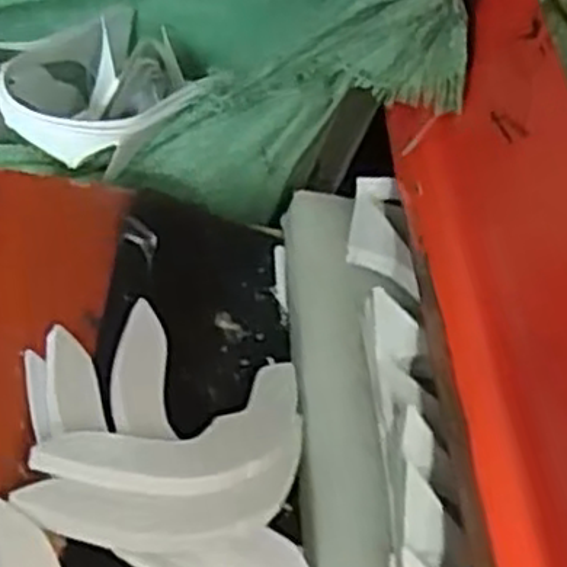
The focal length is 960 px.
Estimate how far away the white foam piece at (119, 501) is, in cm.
52.6
